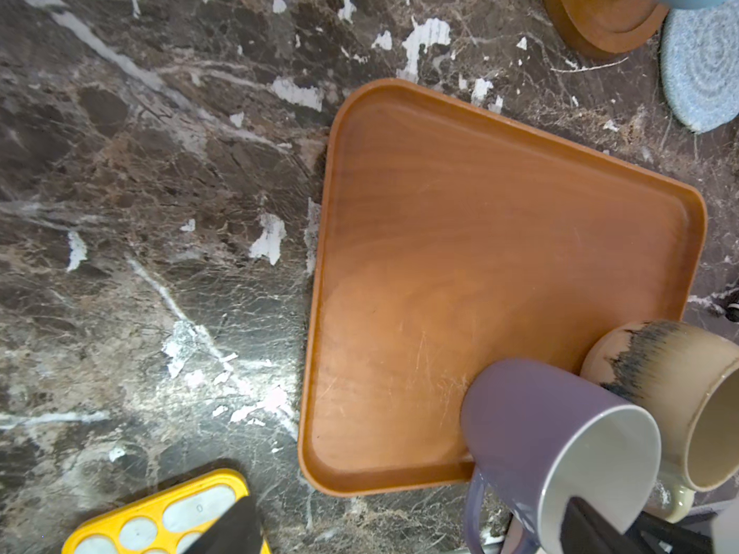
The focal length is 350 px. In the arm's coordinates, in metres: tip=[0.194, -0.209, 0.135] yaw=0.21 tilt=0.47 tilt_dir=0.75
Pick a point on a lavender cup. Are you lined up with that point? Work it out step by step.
Lavender cup: at (543, 437)
Going straight down, the gripper lands at: (324, 361)
Error right in the picture ≈ 0.093 m
Error up in the picture ≈ -0.027 m
Picture right, in the arm's axes = (cos(yaw), sin(yaw)) = (cos(0.21), sin(0.21)) = (0.978, 0.208)
Picture up, in the arm's axes = (-sin(yaw), cos(yaw)) = (-0.208, 0.978)
Move = error right × picture right + error up × picture up = 0.093 × (0.978, 0.208) + (-0.027) × (-0.208, 0.978) = (0.097, -0.007) m
New position = tip + move = (0.194, -0.209) + (0.097, -0.007) = (0.291, -0.216) m
Distance to move = √(0.097² + (-0.007)²) = 0.097 m
Lined up (within 0.02 m)? 0.097 ≥ 0.02, so no
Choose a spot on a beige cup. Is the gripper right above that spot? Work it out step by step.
Beige cup: at (681, 399)
Going straight down, the gripper lands at: (324, 361)
Error right in the picture ≈ 0.188 m
Error up in the picture ≈ -0.022 m
Picture right, in the arm's axes = (cos(yaw), sin(yaw)) = (cos(0.21), sin(0.21)) = (0.978, 0.208)
Picture up, in the arm's axes = (-sin(yaw), cos(yaw)) = (-0.208, 0.978)
Move = error right × picture right + error up × picture up = 0.188 × (0.978, 0.208) + (-0.022) × (-0.208, 0.978) = (0.188, 0.018) m
New position = tip + move = (0.194, -0.209) + (0.188, 0.018) = (0.382, -0.191) m
Distance to move = √(0.188² + 0.018²) = 0.189 m
Lined up (within 0.02 m)? 0.189 ≥ 0.02, so no
